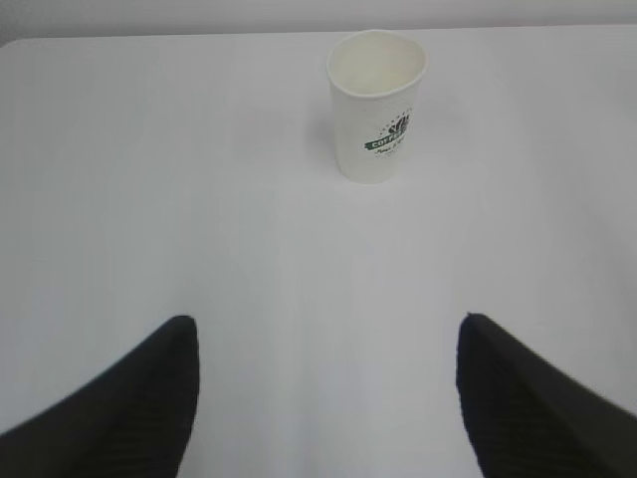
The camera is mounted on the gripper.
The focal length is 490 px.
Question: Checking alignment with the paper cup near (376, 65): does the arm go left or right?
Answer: right

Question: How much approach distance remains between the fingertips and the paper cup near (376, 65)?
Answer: 14.4 in

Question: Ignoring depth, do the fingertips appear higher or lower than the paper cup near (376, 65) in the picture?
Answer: lower

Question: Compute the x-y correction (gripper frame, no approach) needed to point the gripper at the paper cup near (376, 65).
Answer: 1.9 in right / 1.8 in up

